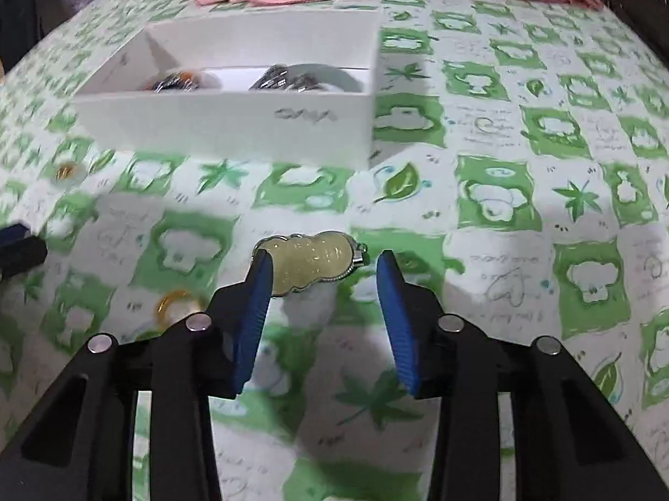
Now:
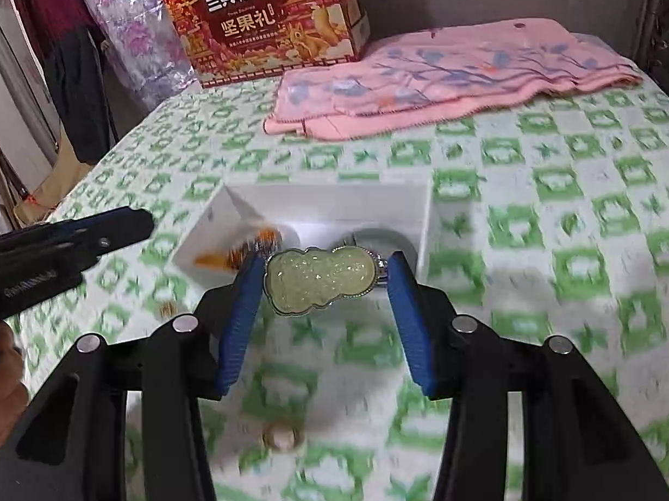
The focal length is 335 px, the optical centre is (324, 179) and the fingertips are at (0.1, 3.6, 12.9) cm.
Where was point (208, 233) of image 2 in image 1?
[120, 81]
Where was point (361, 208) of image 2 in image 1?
[296, 48]
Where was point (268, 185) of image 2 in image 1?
[192, 22]
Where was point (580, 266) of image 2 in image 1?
[552, 124]
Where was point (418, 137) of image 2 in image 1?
[363, 4]
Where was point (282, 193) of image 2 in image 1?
[206, 34]
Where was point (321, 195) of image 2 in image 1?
[251, 35]
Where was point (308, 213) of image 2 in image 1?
[236, 58]
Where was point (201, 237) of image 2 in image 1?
[111, 83]
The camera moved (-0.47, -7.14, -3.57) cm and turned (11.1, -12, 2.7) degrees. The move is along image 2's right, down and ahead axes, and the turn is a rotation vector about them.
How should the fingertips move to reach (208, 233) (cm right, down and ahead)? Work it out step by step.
In image 1: (120, 81)
Lens distortion: too large to triangulate
Depth ≈ 27.5 cm
Right of the camera ≈ -10.0 cm
Down from the camera ≈ 4.7 cm
Offset = (right, down, depth) - fingertips = (-10.0, 4.7, 27.5) - (0.1, 3.6, 12.9) = (-10.1, 1.1, 14.6) cm
Between the fingers? no
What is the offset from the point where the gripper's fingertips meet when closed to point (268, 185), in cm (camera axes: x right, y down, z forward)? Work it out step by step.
In image 1: (192, 22)
Lens distortion: too large to triangulate
Depth ≈ 28.0 cm
Right of the camera = (x - centre x) · depth / focal length = (268 - 324) · 28.0 / 335 = -4.7 cm
Down from the camera = (y - centre y) · depth / focal length = (185 - 179) · 28.0 / 335 = 0.5 cm
Offset = (right, down, depth) - fingertips = (-4.7, 0.5, 28.0) - (0.1, 3.6, 12.9) = (-4.8, -3.1, 15.1) cm
Between the fingers? no
